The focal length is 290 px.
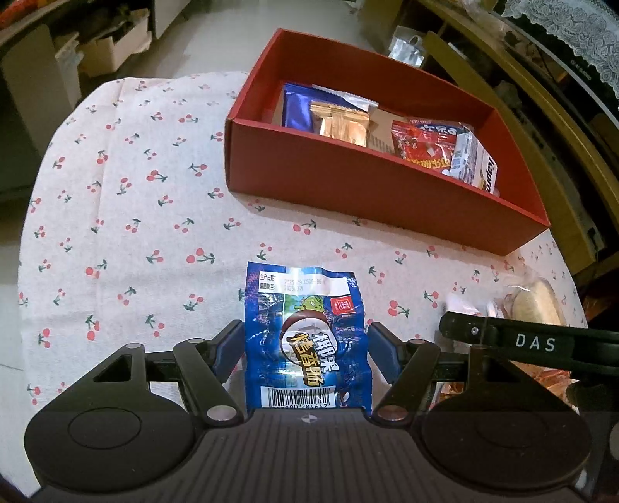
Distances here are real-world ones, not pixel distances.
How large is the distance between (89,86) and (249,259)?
685 millimetres

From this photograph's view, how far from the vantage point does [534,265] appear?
26.9 cm

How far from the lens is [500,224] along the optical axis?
0.208 metres

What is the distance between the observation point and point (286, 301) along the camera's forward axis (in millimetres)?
155

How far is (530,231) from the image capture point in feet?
0.690

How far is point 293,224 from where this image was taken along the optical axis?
21.2cm

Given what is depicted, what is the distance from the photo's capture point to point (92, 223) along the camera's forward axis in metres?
0.173

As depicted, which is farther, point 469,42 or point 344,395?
point 469,42

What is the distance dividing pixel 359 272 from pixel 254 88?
0.159 meters

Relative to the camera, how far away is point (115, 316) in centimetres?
15.4

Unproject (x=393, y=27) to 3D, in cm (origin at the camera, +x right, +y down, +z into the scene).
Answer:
(33.7, -93.8, 83.8)

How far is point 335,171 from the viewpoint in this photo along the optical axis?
7.22 inches

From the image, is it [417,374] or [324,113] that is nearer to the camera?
[417,374]

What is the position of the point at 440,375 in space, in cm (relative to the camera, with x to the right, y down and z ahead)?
(4.5, 3.9, 8.7)

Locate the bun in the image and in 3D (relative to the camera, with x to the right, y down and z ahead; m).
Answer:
(535, 307), at (0.196, 0.039, 0.191)

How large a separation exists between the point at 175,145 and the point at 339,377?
0.736 ft

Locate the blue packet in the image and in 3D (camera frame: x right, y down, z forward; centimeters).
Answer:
(305, 341), at (-0.2, 4.0, 14.4)

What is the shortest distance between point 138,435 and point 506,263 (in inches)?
12.73

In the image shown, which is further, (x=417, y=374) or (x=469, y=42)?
(x=469, y=42)
